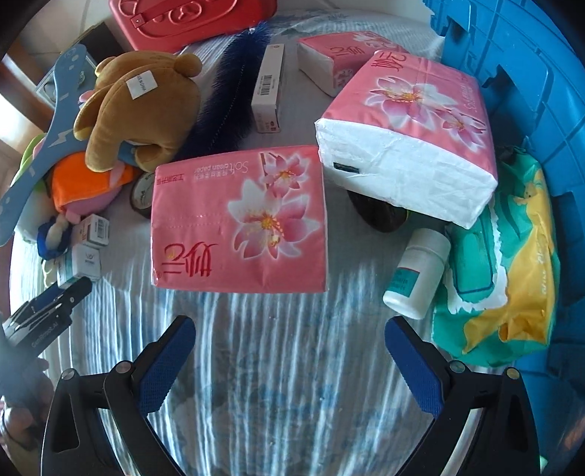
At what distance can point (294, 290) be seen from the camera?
124 mm

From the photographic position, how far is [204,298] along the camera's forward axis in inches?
6.59

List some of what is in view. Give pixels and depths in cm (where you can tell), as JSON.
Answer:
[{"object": "blue plastic crate", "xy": [537, 88]}, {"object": "pink tissue pack", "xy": [239, 219], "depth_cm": 12.5}]

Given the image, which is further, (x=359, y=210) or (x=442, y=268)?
(x=359, y=210)

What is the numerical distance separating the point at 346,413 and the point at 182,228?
0.17 meters

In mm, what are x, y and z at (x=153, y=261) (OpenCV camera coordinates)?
(-91, 14, 130)

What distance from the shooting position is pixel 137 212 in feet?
0.62

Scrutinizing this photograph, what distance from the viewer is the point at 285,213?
0.402 feet

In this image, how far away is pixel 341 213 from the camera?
0.17m

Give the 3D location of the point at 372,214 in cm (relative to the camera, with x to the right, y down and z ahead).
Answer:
(5.7, -1.8, 15.9)

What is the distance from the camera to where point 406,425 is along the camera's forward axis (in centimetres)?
12.1

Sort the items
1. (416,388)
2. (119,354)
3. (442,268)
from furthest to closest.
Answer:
1. (119,354)
2. (442,268)
3. (416,388)

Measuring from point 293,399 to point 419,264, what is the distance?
0.427ft

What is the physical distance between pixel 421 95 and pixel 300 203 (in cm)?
8.7

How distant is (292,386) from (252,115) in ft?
0.76

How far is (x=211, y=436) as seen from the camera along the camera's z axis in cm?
13.2

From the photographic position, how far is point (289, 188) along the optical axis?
12.3 centimetres

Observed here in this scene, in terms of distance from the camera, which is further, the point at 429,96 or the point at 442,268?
the point at 442,268
